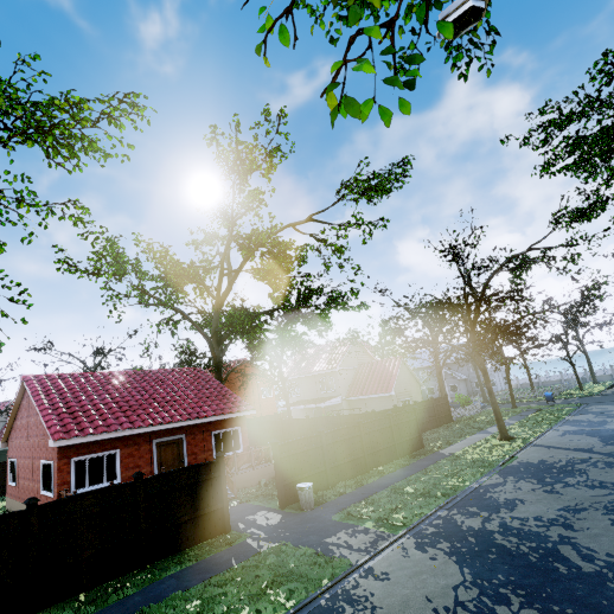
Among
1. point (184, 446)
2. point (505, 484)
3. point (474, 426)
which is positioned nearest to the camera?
point (505, 484)

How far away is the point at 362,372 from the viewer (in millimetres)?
40767

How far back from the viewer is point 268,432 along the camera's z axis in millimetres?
32865

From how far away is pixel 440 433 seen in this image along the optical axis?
96.5 ft

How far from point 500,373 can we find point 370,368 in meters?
40.1

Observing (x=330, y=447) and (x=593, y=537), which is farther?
(x=330, y=447)

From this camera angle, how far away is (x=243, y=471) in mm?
19261

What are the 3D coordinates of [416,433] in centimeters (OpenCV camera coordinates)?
(663, 781, 2386)

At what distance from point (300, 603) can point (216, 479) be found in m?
5.66

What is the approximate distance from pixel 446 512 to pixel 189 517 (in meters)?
8.48

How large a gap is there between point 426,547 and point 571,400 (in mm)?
41756

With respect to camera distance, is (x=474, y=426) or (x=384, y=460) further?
(x=474, y=426)

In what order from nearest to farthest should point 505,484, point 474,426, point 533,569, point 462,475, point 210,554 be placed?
point 533,569 < point 210,554 < point 505,484 < point 462,475 < point 474,426

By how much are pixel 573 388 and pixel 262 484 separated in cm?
5587

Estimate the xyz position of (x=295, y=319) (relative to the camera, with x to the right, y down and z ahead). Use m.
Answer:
(-1.13, 1.18, 33.88)

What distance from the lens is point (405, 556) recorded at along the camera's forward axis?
10029 mm

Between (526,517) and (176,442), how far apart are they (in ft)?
48.8

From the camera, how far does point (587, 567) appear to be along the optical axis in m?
8.63

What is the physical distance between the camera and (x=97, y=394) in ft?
61.3

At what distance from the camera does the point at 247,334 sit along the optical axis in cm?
2860

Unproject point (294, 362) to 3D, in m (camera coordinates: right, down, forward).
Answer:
(-1.66, 6.70, 45.46)

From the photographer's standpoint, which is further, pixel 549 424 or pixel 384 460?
pixel 549 424

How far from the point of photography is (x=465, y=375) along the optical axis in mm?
66963
